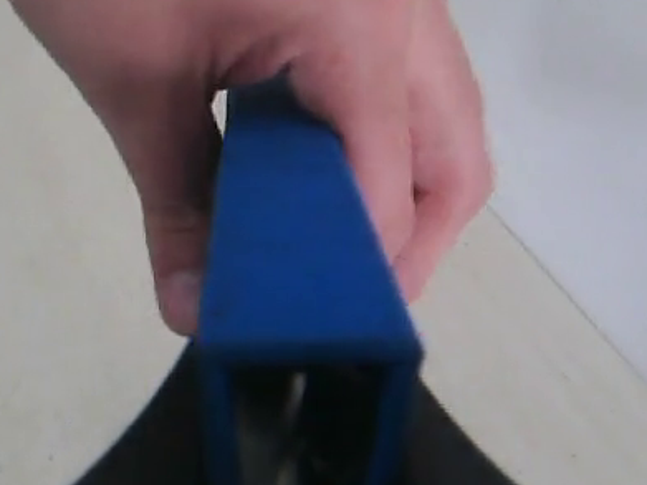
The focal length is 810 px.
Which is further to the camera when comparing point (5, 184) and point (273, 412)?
point (5, 184)

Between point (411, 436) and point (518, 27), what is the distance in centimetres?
50.8

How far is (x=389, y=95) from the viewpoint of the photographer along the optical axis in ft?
0.49

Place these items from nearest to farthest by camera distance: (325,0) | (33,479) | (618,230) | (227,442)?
(227,442) < (325,0) < (33,479) < (618,230)

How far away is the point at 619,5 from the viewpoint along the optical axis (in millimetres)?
483

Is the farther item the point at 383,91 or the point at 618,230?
the point at 618,230

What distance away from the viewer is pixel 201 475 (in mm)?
83

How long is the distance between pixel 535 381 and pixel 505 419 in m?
0.04

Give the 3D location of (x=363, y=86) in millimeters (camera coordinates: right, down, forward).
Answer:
(7, -28, 144)

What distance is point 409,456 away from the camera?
86mm

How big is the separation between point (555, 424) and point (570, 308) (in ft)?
0.33

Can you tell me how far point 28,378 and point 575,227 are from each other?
373 mm

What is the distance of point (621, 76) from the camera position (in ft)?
1.64

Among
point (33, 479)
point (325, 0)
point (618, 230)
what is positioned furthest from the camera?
point (618, 230)

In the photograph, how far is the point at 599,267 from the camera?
576 millimetres

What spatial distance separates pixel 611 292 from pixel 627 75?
15.7 cm

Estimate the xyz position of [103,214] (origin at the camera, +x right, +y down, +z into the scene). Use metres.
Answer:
(-0.154, -0.020, 0.568)

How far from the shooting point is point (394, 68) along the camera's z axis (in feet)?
0.49

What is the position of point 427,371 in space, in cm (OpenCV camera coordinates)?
(6.8, 8.3, 54.2)

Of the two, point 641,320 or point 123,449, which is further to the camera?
point 641,320

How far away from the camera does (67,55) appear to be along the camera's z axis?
0.454ft

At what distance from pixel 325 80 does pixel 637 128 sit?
41.4 cm

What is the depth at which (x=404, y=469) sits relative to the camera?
8.4 centimetres
